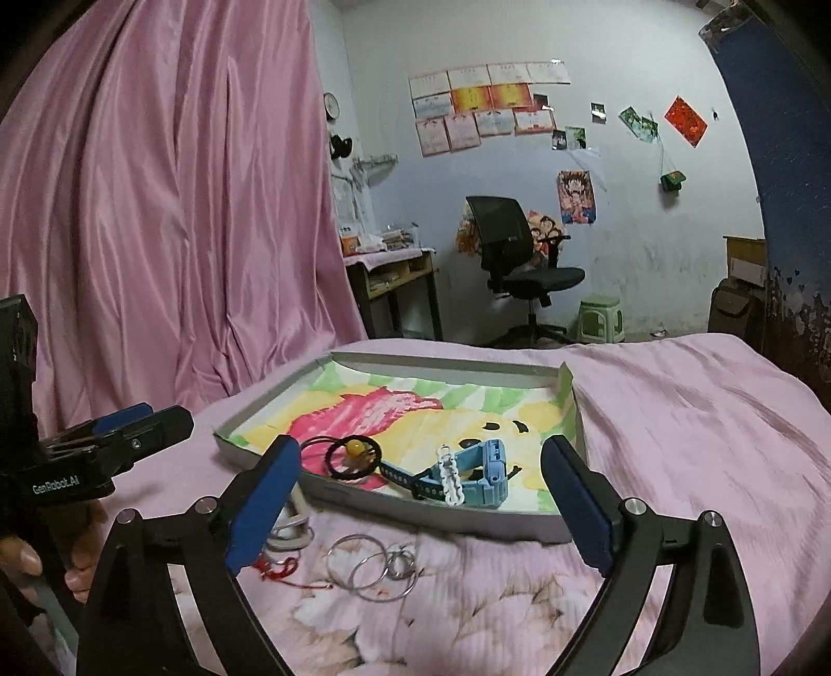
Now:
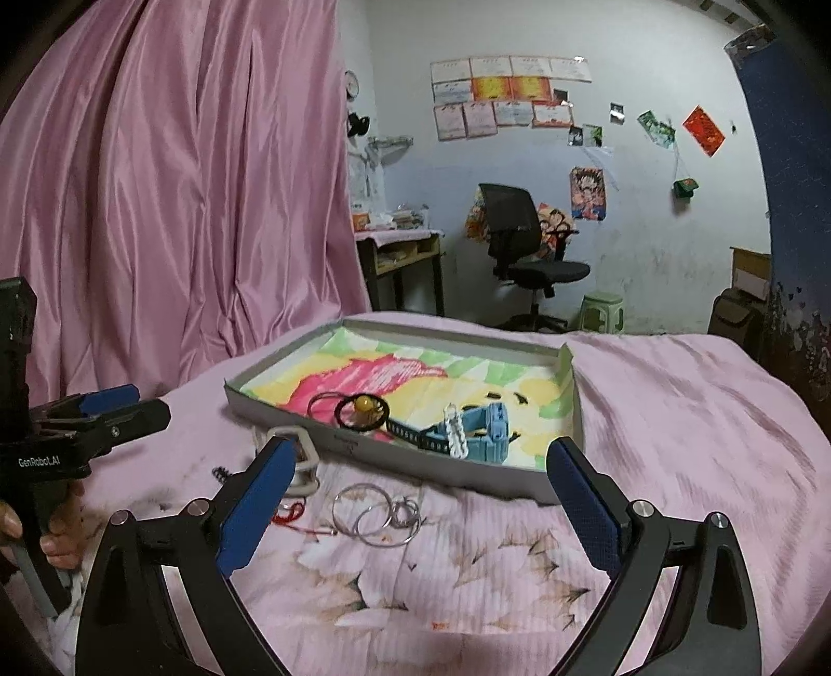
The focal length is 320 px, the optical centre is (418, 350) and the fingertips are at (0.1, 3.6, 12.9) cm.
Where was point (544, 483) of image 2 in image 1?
[548, 523]
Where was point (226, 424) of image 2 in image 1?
[219, 471]
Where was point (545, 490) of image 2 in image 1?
[550, 528]
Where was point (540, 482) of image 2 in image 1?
[545, 523]
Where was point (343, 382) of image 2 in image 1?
[335, 422]
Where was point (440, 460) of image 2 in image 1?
[435, 508]
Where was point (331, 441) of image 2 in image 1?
[322, 491]
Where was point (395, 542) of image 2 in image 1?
[391, 596]
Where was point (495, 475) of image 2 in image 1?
[495, 520]
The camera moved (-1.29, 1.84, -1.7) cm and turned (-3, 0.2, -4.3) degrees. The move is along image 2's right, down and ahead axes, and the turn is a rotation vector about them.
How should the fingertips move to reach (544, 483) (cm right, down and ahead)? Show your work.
Same point in image 1: (548, 523)
Lens distortion: too large to triangulate
Estimated depth ≈ 19.8 cm
Right of the camera ≈ 8.8 cm
Down from the camera ≈ 9.4 cm
From the fingertips = (right, down, depth) - fingertips = (8.8, 9.4, 19.8) - (0.1, 3.6, 12.9) = (8.7, 5.8, 6.9) cm
Would the fingertips close on that exact spot? no
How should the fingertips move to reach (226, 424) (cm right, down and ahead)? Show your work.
Same point in image 1: (219, 471)
Lens distortion: too large to triangulate
Estimated depth ≈ 28.7 cm
Right of the camera ≈ -20.3 cm
Down from the camera ≈ 7.9 cm
From the fingertips = (right, down, depth) - fingertips = (-20.3, 7.9, 28.7) - (0.1, 3.6, 12.9) = (-20.4, 4.3, 15.8) cm
Would the fingertips close on that exact spot? no
